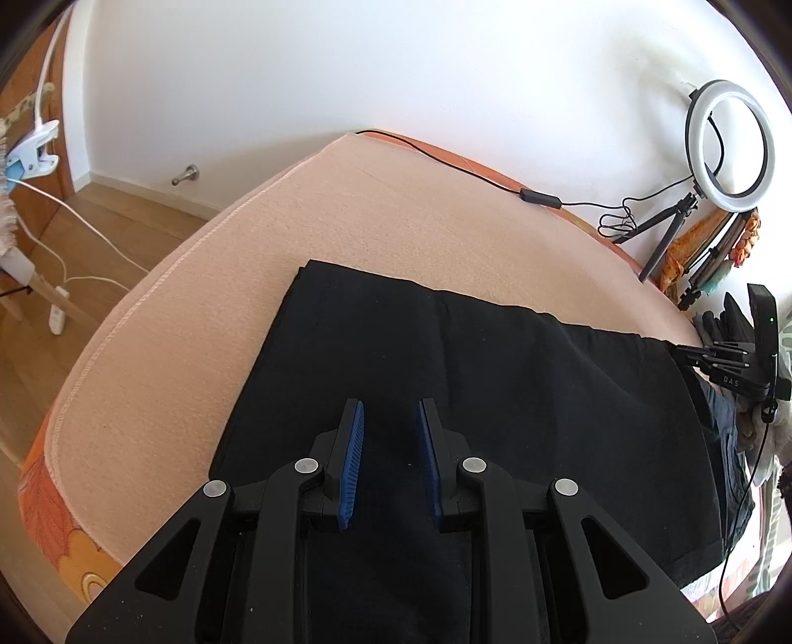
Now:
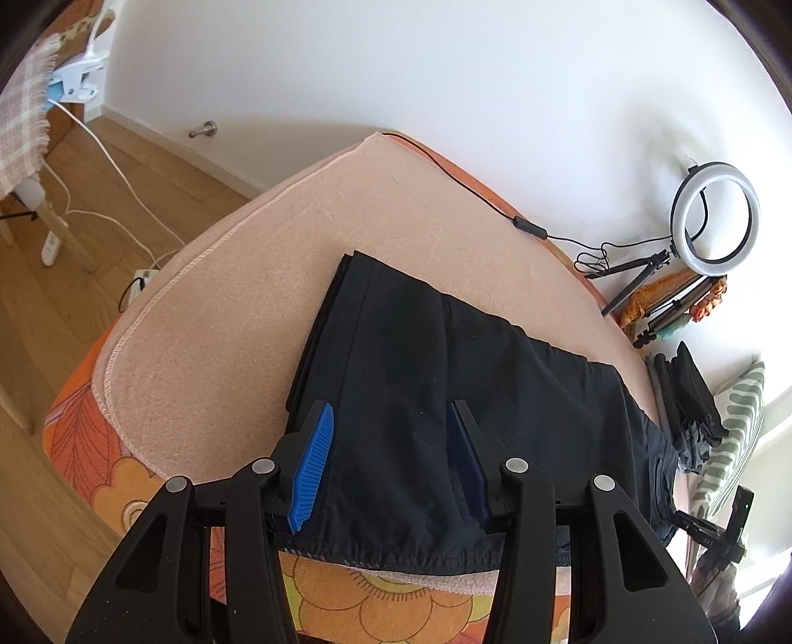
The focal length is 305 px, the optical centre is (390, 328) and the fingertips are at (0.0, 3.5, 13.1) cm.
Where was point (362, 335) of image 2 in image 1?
[316, 365]
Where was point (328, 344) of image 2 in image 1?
[268, 380]
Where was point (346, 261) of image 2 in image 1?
[298, 275]
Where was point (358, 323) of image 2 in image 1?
[311, 350]
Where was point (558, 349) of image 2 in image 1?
[603, 332]
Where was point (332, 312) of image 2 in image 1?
[276, 340]
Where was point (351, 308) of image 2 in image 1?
[304, 330]
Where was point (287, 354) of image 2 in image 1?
[222, 406]
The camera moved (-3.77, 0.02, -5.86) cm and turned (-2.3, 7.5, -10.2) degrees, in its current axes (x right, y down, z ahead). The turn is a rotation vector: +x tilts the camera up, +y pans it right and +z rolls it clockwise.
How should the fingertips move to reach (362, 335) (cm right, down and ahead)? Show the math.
Same point in image 1: (316, 365)
Lens distortion: small
With the camera's turn undone = (316, 365) rotated by (2.3, -7.5, 10.2) degrees = (268, 336)
Shift in x = 268 - 362 = -94 px
Pixels from centre = 268 - 390 = -122 px
Depth = (focal length * move right - pixels from centre * move ahead) / shift = (305 * (-3.77) - (-122) * (-5.86)) / (-94) = (-1149.85 - 714.92) / (-94) = -1864.77 / (-94) = 19.8 cm
Right of the camera = (x - centre x) * depth / focal length = (362 - 390) * 19.8 / 305 = -1.8 cm
Down from the camera = (y - centre y) * depth / focal length = (335 - 328) * 19.8 / 305 = 0.5 cm
Offset = (right, down, depth) - fingertips = (-1.8, 0.5, 19.8) - (0.0, 3.5, 13.1) = (-1.8, -3.0, 6.7) cm
Between the fingers? no
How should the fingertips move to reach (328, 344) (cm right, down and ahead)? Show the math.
Same point in image 1: (268, 380)
Lens distortion: small
With the camera's turn undone = (268, 380) rotated by (2.3, -7.5, 10.2) degrees = (213, 343)
Shift in x = 213 - 328 = -115 px
Pixels from centre = 213 - 390 = -177 px
Depth = (focal length * move right - pixels from centre * move ahead) / shift = (305 * (-3.77) - (-177) * (-5.86)) / (-115) = (-1149.85 - 1037.22) / (-115) = -2187.07 / (-115) = 19.0 cm
Right of the camera = (x - centre x) * depth / focal length = (328 - 390) * 19.0 / 305 = -3.9 cm
Down from the camera = (y - centre y) * depth / focal length = (344 - 328) * 19.0 / 305 = 1.0 cm
Offset = (right, down, depth) - fingertips = (-3.9, 1.0, 19.0) - (0.0, 3.5, 13.1) = (-3.9, -2.5, 5.9) cm
Between the fingers? no
